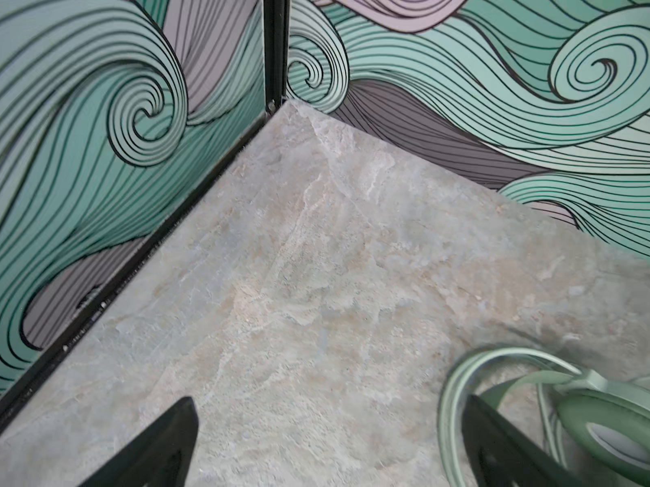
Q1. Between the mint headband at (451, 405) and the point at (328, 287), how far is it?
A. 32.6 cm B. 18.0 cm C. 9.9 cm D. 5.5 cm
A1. B.

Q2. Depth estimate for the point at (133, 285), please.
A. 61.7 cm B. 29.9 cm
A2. B.

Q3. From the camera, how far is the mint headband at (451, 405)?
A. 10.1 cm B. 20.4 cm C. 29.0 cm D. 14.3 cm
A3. C.

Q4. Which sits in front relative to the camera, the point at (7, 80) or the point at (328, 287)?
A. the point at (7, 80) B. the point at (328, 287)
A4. A.

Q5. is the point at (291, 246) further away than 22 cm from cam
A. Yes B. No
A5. A.

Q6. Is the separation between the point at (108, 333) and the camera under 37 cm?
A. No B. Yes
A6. B.

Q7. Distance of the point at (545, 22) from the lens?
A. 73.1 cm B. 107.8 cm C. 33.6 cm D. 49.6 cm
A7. C.

